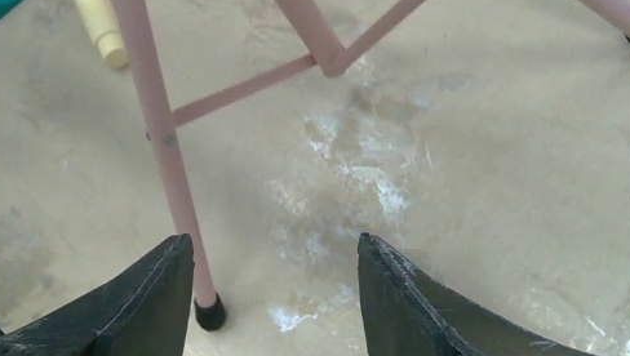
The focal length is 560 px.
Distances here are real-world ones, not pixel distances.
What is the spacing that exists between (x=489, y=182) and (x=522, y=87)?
0.217ft

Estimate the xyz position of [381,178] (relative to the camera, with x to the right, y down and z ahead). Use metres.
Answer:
(0.043, 0.000, 0.372)

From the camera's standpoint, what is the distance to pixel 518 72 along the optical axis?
0.36m

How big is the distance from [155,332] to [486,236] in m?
0.27

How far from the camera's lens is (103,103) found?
1.620 feet

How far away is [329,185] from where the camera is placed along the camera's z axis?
1.261 ft

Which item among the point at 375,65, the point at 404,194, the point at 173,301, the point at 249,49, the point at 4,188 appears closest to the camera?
the point at 173,301

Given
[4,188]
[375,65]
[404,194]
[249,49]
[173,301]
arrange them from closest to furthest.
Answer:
[173,301] < [404,194] < [375,65] < [249,49] < [4,188]

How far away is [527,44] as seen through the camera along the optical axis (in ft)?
1.21

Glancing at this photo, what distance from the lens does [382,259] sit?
12.2 cm

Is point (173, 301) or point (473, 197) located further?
point (473, 197)

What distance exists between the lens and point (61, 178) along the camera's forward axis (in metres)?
0.48

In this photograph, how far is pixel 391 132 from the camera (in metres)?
0.38

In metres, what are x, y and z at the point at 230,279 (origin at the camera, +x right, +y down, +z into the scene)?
(-0.059, 0.070, 0.386)

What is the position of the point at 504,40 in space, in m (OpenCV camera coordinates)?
(0.123, -0.090, 0.376)

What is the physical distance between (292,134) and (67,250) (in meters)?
0.21

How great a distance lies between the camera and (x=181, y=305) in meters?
0.13

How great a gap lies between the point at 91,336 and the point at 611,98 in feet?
1.11

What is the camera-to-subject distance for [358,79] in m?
0.41

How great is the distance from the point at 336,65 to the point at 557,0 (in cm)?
14.9

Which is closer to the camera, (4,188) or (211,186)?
(211,186)

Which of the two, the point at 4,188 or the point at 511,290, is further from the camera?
the point at 4,188

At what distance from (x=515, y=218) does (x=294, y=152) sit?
0.506ft
